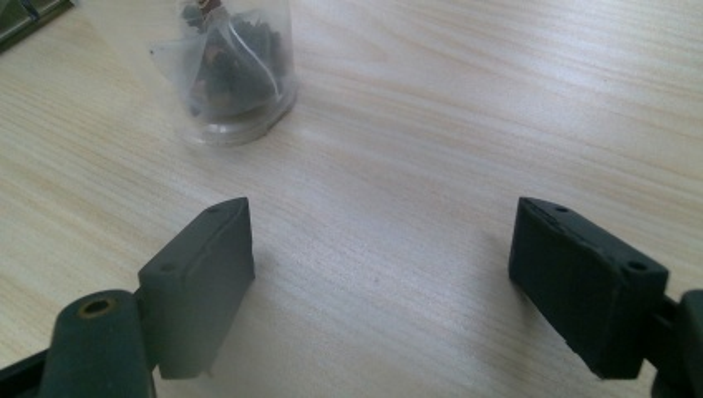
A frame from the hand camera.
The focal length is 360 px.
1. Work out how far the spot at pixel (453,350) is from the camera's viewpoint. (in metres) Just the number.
0.094
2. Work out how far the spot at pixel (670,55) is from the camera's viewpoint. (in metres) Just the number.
0.147
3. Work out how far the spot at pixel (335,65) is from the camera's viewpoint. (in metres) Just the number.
0.146
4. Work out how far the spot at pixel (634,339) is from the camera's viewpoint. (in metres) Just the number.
0.064
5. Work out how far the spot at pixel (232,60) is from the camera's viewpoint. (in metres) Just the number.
0.107
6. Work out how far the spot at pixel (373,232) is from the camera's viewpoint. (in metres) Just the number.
0.110
